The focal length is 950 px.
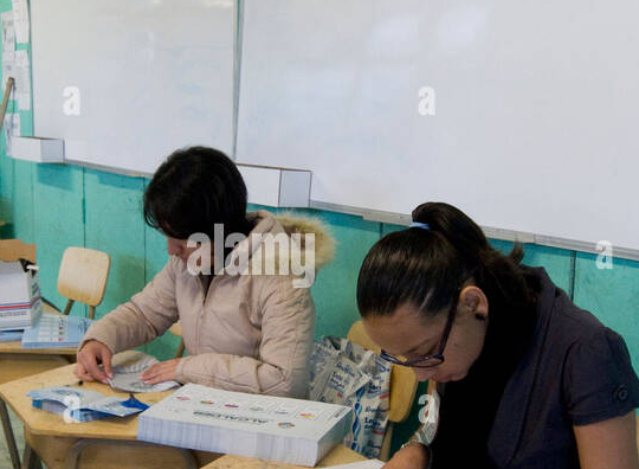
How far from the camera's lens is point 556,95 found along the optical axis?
7.10 ft

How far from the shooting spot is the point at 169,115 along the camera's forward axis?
3736 mm

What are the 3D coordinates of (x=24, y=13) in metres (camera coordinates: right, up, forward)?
(-1.61, 1.20, 5.19)

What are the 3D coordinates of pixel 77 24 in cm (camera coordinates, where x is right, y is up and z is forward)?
(-114, 98, 449)

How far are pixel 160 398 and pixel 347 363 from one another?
541mm

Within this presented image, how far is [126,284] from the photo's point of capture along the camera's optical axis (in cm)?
419

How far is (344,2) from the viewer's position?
2790 millimetres

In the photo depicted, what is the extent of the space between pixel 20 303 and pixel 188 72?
4.06 feet

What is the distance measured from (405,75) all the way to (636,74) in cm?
71

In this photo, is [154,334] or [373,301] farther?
[154,334]

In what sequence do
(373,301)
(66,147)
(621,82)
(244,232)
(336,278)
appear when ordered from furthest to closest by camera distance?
(66,147) > (336,278) > (244,232) > (621,82) > (373,301)

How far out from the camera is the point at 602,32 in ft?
6.78

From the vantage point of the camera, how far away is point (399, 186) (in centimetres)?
261

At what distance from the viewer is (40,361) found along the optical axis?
2.74 meters

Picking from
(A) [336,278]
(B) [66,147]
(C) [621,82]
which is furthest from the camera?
(B) [66,147]

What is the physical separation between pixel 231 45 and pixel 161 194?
1111 mm

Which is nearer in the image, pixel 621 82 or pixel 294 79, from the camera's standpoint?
pixel 621 82

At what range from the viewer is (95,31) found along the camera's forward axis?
4.34 meters

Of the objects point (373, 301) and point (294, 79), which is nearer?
point (373, 301)

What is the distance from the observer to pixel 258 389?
227cm

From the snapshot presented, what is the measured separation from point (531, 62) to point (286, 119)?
3.38ft

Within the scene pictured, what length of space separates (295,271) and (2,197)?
12.8 feet

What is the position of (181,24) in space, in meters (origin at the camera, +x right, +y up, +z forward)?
(-0.53, 0.79, 3.64)
